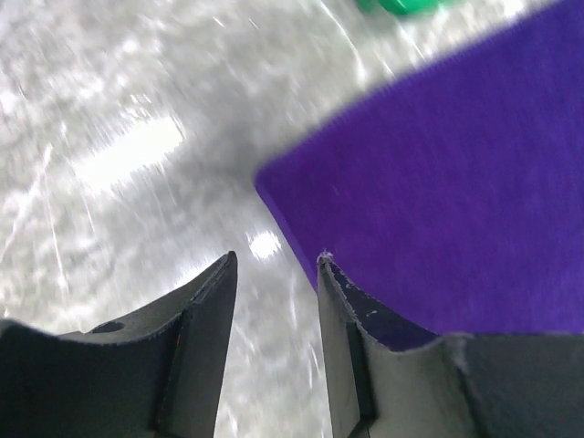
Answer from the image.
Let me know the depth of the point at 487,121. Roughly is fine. 0.26 m
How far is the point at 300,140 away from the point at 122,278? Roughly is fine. 0.15 m
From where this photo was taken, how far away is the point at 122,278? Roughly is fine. 0.23 m
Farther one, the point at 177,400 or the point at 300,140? The point at 300,140
